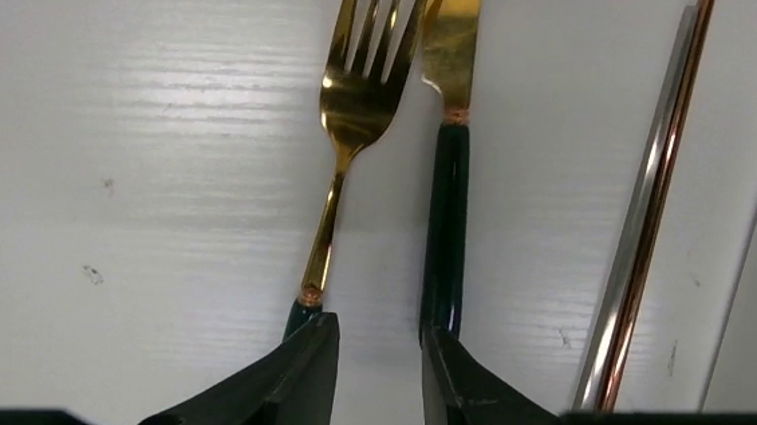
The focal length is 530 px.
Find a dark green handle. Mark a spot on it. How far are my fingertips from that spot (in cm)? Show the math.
Where the fingertips would meet: at (376, 328), depth ≈ 14.9 cm
Dark green handle: at (446, 220), depth ≈ 16.8 cm
Forward = object depth - fingertip depth = 16.8 - 14.9 = 1.9 cm
Right of the fingertips ≈ 2.2 cm
Down from the fingertips ≈ -3.2 cm
Total distance = √(forward² + right² + down²) = √(1.9² + 2.2² + (-3.2)²) = 4.3 cm
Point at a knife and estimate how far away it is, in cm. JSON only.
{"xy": [449, 30], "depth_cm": 15.2}
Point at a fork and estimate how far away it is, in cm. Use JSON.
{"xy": [361, 97], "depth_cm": 15.8}
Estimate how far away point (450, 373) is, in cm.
10.0
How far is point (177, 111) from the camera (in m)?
0.159
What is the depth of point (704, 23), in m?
0.156
